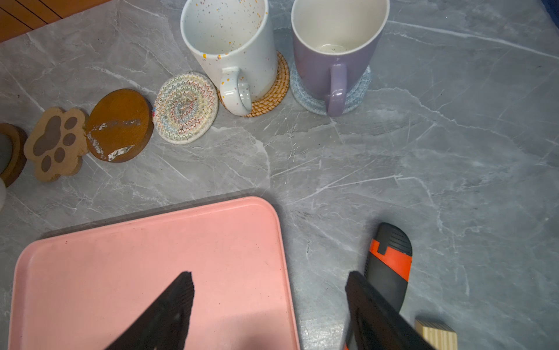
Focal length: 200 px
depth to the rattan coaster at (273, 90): 26.9 cm
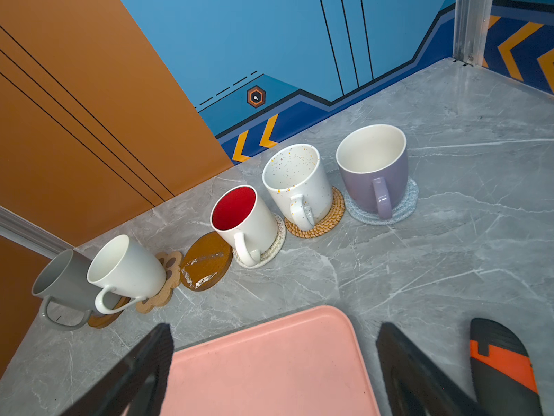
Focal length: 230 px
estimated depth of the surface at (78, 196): 63.8 cm
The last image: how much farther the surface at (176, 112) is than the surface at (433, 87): 7.4 cm
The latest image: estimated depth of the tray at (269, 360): 29.0 cm
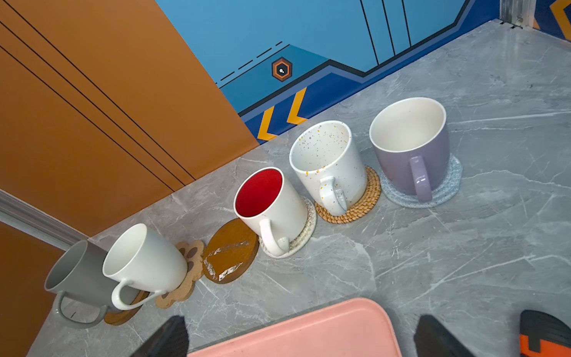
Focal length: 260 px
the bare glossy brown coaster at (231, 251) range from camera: 43.8 cm
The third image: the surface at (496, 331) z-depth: 21.6 cm
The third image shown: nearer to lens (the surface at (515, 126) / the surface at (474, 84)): the surface at (515, 126)
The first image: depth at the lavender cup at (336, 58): 17.3 cm
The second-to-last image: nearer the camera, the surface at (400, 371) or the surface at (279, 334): the surface at (400, 371)
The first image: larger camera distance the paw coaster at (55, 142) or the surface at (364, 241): the paw coaster at (55, 142)
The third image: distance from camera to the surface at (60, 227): 77.2 cm
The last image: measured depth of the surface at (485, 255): 25.4 cm
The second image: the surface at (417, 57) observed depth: 51.7 cm
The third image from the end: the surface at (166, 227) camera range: 26.1 cm
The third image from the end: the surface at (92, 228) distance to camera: 26.5 cm
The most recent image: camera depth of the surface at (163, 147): 64.4 cm
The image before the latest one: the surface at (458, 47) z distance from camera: 50.0 cm
